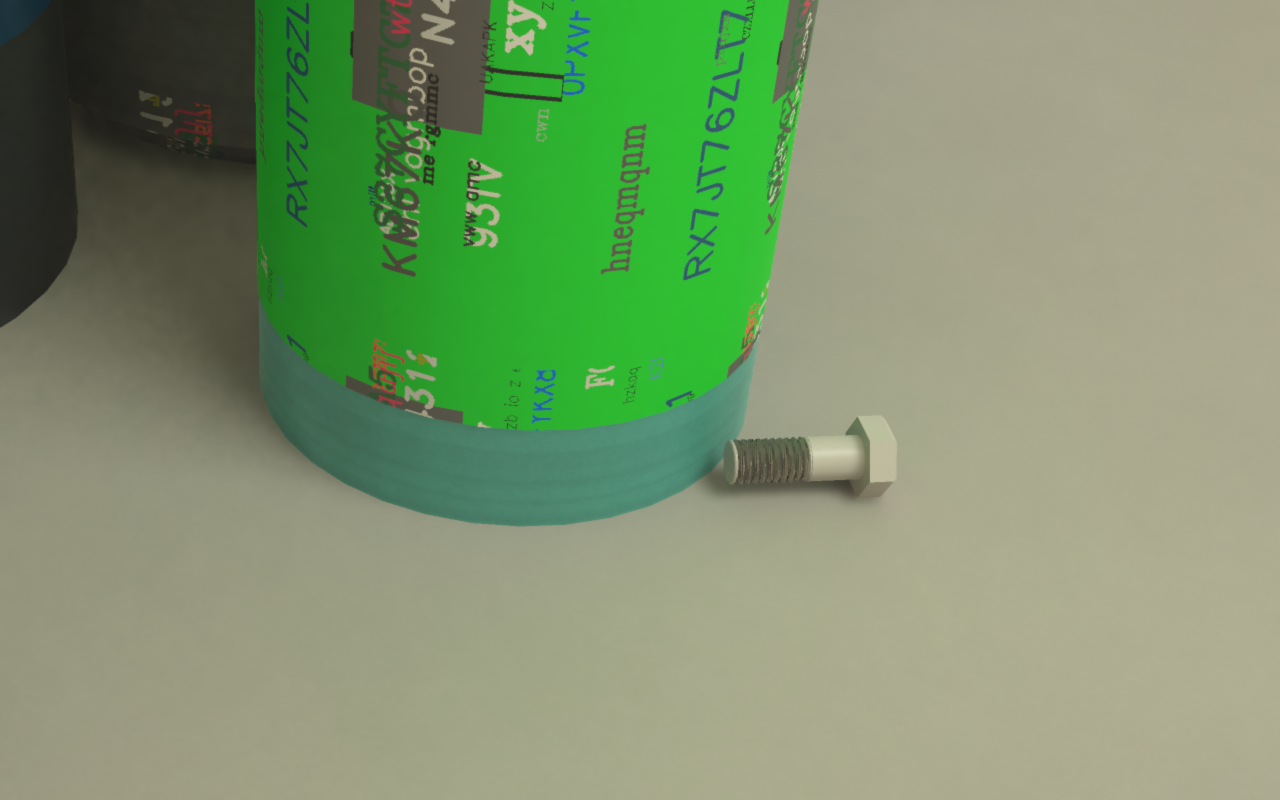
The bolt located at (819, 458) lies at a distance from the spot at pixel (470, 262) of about 5.7 centimetres.
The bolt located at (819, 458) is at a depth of 24.1 centimetres.
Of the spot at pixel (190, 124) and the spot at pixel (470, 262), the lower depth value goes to the spot at pixel (470, 262).
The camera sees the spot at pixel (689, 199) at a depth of 21.3 centimetres.
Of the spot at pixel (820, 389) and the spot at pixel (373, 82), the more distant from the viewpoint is the spot at pixel (820, 389).
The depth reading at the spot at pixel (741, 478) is 24.0 centimetres.
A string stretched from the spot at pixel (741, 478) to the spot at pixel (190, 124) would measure 11.1 centimetres.
